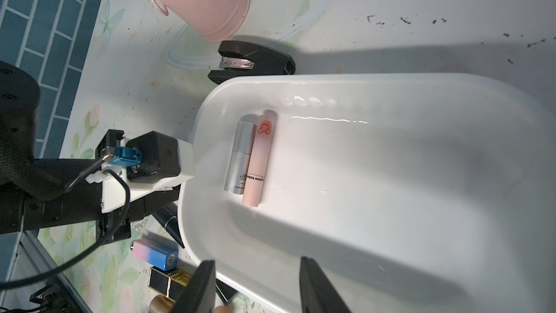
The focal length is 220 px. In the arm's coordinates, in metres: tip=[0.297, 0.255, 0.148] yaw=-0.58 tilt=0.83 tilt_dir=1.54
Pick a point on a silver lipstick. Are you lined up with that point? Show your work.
Silver lipstick: pixel (241, 156)
Spot straight below the gripper: (324, 228)
Gap right in the picture ≈ -0.081 m
Gap up in the picture ≈ 0.067 m
Picture right, in the arm's axes = (cos(yaw), sin(yaw)) = (cos(-0.58), sin(-0.58)) = (0.836, -0.548)
Picture up, in the arm's axes = (-sin(yaw), cos(yaw)) = (0.548, 0.836)
Move = gap right × picture right + gap up × picture up = -0.081 × (0.836, -0.548) + 0.067 × (0.548, 0.836) = (-0.031, 0.100) m
New position = tip + move = (0.297, 0.255) + (-0.031, 0.100) = (0.266, 0.355) m
Length of the move = √((-0.031)² + 0.100²) = 0.105 m
Lined up (within 0.02 m)? 0.105 ≥ 0.02, so no
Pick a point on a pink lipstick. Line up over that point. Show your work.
Pink lipstick: pixel (259, 163)
Spot straight below the gripper: (324, 228)
Gap right in the picture ≈ -0.061 m
Gap up in the picture ≈ 0.060 m
Picture right, in the arm's axes = (cos(yaw), sin(yaw)) = (cos(-0.58), sin(-0.58)) = (0.836, -0.548)
Picture up, in the arm's axes = (-sin(yaw), cos(yaw)) = (0.548, 0.836)
Move = gap right × picture right + gap up × picture up = -0.061 × (0.836, -0.548) + 0.060 × (0.548, 0.836) = (-0.018, 0.084) m
New position = tip + move = (0.297, 0.255) + (-0.018, 0.084) = (0.279, 0.339) m
Length of the move = √((-0.018)² + 0.084²) = 0.086 m
Lined up to begin with (within 0.02 m)? 0.086 ≥ 0.02, so no
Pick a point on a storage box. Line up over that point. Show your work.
Storage box: pixel (377, 81)
Spot straight below the gripper: (324, 228)
Gap right in the picture ≈ 0.056 m
Gap up in the picture ≈ 0.104 m
Picture right, in the arm's axes = (cos(yaw), sin(yaw)) = (cos(-0.58), sin(-0.58)) = (0.836, -0.548)
Picture up, in the arm's axes = (-sin(yaw), cos(yaw)) = (0.548, 0.836)
Move = gap right × picture right + gap up × picture up = 0.056 × (0.836, -0.548) + 0.104 × (0.548, 0.836) = (0.104, 0.056) m
New position = tip + move = (0.297, 0.255) + (0.104, 0.056) = (0.401, 0.311) m
Length of the move = √(0.104² + 0.056²) = 0.118 m
Lined up to begin with (within 0.02 m)? 0.118 ≥ 0.02, so no
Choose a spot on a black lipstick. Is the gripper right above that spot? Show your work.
Black lipstick: pixel (168, 216)
Spot straight below the gripper: (324, 228)
Gap right in the picture ≈ -0.198 m
Gap up in the picture ≈ 0.002 m
Picture right, in the arm's axes = (cos(yaw), sin(yaw)) = (cos(-0.58), sin(-0.58)) = (0.836, -0.548)
Picture up, in the arm's axes = (-sin(yaw), cos(yaw)) = (0.548, 0.836)
Move = gap right × picture right + gap up × picture up = -0.198 × (0.836, -0.548) + 0.002 × (0.548, 0.836) = (-0.164, 0.110) m
New position = tip + move = (0.297, 0.255) + (-0.164, 0.110) = (0.133, 0.365) m
Length of the move = √((-0.164)² + 0.110²) = 0.197 m
Lined up (within 0.02 m)? 0.197 ≥ 0.02, so no
